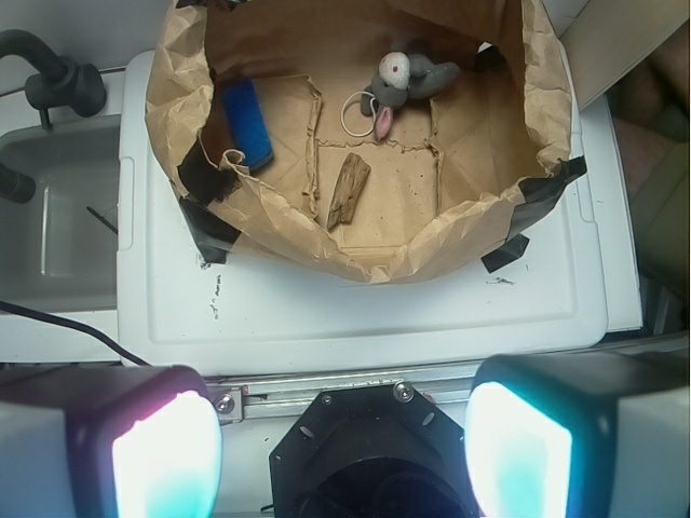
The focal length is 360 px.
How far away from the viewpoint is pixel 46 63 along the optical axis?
27.7cm

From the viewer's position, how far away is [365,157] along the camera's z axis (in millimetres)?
306

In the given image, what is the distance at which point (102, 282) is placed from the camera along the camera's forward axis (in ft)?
1.275

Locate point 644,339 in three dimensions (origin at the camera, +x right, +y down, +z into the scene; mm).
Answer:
(287, 68, 298)

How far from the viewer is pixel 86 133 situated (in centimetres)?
34.7

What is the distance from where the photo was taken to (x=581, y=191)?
1.008 ft

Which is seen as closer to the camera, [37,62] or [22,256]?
[37,62]

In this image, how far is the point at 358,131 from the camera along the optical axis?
30.9 cm

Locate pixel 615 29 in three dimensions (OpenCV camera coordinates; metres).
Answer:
(0.221, -0.180, 0.240)

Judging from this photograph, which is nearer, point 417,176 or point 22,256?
point 417,176

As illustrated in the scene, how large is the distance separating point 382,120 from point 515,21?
0.383 feet

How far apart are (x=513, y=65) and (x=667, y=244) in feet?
0.806

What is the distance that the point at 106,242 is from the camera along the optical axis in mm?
393

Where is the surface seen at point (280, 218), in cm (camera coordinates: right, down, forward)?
(-2.3, -2.2, 17.5)

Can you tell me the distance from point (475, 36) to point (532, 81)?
7.4 cm

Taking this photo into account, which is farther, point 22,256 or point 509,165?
point 22,256

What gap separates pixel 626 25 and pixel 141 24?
0.393 meters

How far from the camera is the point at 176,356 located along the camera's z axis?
292mm

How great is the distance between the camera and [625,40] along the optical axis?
0.234 meters

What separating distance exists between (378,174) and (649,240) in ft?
0.867

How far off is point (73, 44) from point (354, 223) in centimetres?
31.6
